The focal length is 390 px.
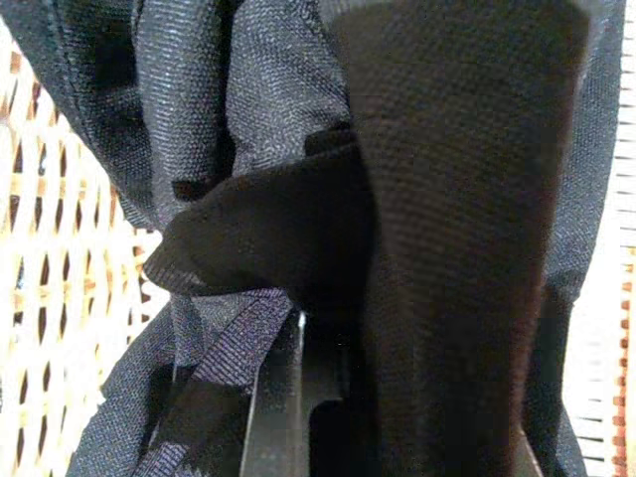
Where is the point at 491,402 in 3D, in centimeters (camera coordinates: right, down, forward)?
(2.6, 2.4, 5.7)

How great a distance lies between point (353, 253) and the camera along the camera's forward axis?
0.248 ft

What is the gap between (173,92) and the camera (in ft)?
0.277

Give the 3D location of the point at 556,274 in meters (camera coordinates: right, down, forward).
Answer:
(0.056, 0.008, 0.090)

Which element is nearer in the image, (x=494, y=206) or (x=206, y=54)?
(x=494, y=206)

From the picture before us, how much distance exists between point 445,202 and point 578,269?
0.062 m

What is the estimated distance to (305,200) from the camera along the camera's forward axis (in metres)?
0.075

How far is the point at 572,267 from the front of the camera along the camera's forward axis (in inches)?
3.54

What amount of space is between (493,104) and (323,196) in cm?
3.4

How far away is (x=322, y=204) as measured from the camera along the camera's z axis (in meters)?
0.074

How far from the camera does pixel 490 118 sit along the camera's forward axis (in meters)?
0.048

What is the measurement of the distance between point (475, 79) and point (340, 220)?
3.4 cm

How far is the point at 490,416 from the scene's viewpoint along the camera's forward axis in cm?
5.7

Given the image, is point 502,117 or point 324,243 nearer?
point 502,117

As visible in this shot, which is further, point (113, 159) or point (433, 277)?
point (113, 159)

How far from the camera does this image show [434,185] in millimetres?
50

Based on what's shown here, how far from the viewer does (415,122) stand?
5.0 cm

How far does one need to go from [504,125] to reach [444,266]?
0.063ft

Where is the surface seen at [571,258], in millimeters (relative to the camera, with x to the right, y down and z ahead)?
(60, 4, 90)
